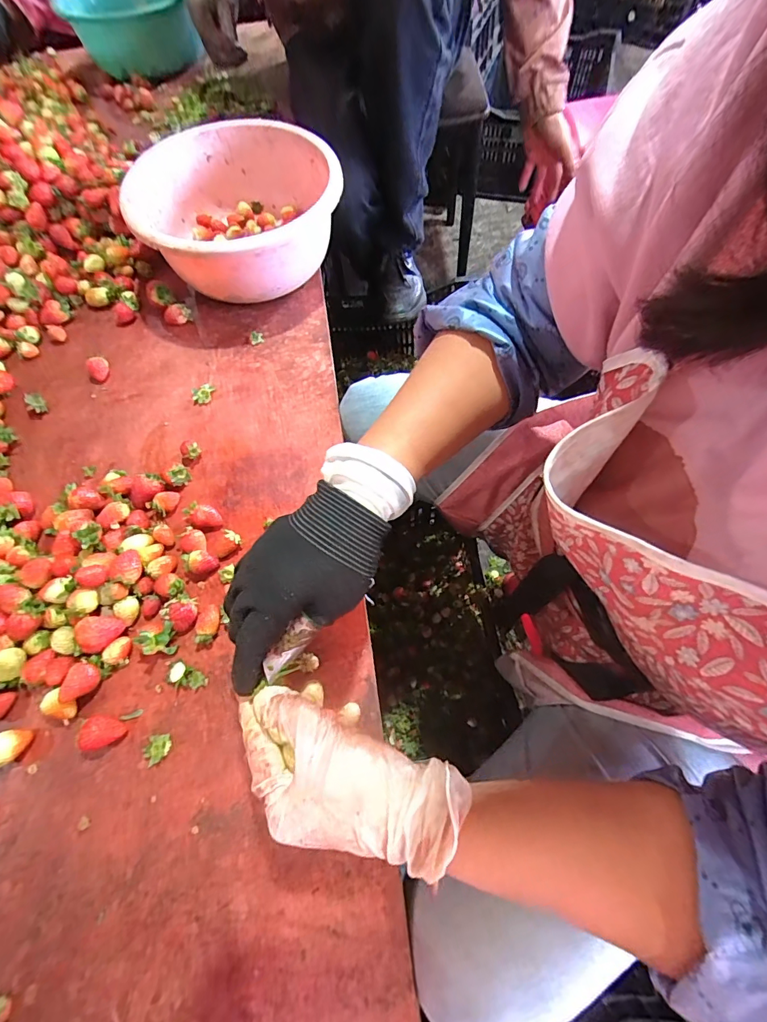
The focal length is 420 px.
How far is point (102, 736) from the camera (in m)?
0.323
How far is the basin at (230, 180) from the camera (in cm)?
56.3
